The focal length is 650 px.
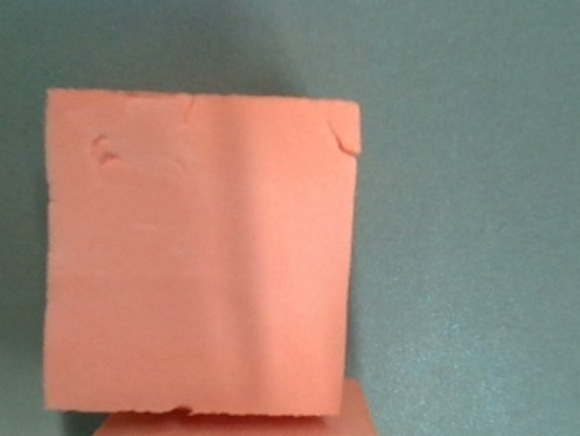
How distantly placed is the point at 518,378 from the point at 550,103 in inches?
3.11

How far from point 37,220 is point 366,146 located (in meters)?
0.094

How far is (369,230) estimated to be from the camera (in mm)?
184

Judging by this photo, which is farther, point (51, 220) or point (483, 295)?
point (483, 295)

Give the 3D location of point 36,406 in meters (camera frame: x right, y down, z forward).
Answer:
(-0.073, 0.054, 0.182)

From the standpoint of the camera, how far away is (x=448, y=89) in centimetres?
18.4

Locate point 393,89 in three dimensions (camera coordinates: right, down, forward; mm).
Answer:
(28, -35, 183)

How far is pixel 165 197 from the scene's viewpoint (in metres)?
0.122

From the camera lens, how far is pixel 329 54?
18.2cm

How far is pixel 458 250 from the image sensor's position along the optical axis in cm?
18.5

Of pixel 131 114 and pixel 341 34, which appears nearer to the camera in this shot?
pixel 131 114

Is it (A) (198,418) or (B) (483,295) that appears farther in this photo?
(B) (483,295)

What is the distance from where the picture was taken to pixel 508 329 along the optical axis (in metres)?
0.186

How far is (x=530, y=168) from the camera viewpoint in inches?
7.29

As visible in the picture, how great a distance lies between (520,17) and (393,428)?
0.397ft

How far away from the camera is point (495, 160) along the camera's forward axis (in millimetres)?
185

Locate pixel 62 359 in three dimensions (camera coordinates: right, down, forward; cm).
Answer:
(-4.4, 2.7, 12.2)

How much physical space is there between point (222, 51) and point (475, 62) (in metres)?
0.070

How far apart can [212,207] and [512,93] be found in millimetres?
103

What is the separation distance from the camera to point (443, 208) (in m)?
0.185

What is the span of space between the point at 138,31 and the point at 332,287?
98mm
